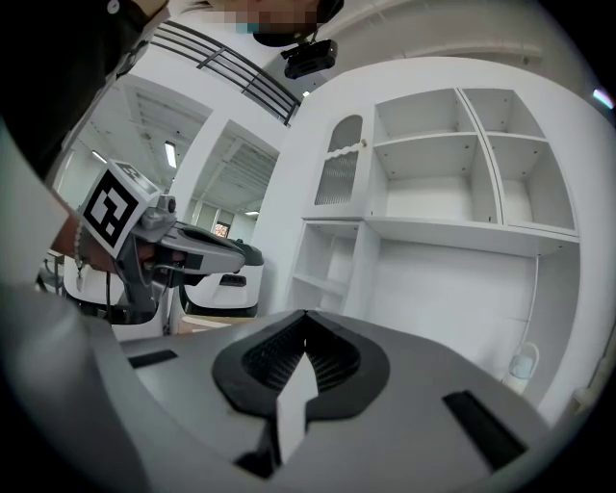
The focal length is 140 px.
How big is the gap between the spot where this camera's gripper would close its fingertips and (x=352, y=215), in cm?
43.2

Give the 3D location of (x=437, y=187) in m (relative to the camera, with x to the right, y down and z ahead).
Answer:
(0.582, -0.247, 0.491)

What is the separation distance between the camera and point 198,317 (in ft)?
1.840

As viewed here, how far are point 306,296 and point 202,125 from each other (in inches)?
113.76

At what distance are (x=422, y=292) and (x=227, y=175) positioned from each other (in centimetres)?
420.2

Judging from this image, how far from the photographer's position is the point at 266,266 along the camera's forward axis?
129.0cm

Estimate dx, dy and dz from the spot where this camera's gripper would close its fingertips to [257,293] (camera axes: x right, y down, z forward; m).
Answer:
(-0.344, 0.307, 0.867)

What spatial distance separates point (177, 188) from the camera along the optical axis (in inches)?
41.56

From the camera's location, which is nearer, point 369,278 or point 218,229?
point 369,278

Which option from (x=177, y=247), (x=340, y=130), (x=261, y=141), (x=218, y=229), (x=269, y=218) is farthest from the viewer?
(x=218, y=229)

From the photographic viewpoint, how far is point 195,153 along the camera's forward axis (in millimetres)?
1107

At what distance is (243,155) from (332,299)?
286.2cm

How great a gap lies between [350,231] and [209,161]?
356.1 centimetres

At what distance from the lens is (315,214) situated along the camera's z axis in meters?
0.603

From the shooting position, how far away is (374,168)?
50.5 centimetres

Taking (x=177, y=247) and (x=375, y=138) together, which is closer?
(x=177, y=247)

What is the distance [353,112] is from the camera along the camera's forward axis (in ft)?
1.943

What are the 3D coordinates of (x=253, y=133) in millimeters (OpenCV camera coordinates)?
(-665, -1377, 1507)

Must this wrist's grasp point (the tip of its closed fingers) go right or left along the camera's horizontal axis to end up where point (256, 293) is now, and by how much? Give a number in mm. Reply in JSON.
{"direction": "left", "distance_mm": 346}

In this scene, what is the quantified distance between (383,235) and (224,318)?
87.5cm

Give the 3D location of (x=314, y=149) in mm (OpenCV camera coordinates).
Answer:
(73, -880, 1230)

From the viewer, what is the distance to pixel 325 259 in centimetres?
78.4

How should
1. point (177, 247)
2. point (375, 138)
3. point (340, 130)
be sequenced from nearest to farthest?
1. point (177, 247)
2. point (375, 138)
3. point (340, 130)

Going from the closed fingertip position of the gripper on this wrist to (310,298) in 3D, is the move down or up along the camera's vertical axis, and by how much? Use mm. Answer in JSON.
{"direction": "down", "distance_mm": 242}

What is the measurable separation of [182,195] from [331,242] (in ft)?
4.696

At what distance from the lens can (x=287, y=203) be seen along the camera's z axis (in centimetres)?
130.6
